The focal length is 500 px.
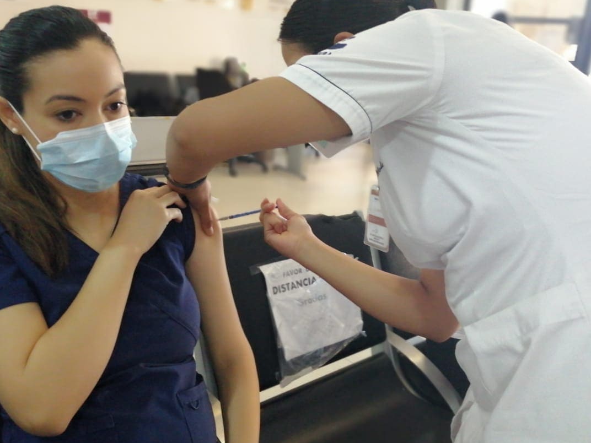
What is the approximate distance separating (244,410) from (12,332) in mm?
524

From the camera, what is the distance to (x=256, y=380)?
115 centimetres

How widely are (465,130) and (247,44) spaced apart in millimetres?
5678

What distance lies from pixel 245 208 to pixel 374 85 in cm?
387

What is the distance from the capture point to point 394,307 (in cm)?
102

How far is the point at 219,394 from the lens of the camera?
45.3 inches

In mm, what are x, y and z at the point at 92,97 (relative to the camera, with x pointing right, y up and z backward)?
(-385, 234, -931)

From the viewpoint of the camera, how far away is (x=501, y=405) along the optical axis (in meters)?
0.74

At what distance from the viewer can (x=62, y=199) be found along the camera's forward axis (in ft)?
3.28

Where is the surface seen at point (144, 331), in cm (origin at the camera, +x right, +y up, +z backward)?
(-28, -21, -92)

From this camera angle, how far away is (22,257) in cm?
85

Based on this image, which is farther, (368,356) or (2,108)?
(368,356)

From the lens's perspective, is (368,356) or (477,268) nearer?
(477,268)

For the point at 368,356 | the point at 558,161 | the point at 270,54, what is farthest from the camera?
the point at 270,54

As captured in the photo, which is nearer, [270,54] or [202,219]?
[202,219]

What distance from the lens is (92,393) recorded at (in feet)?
2.84

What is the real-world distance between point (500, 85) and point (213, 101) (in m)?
0.39

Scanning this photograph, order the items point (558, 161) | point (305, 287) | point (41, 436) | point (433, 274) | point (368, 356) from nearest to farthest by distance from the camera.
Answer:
point (558, 161)
point (41, 436)
point (433, 274)
point (305, 287)
point (368, 356)

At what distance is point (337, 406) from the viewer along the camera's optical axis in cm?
153

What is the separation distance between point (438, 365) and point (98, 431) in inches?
49.1

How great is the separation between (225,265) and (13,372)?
1.66ft

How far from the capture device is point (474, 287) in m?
0.77

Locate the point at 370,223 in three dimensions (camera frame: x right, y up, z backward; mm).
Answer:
(242, -6, -1611)
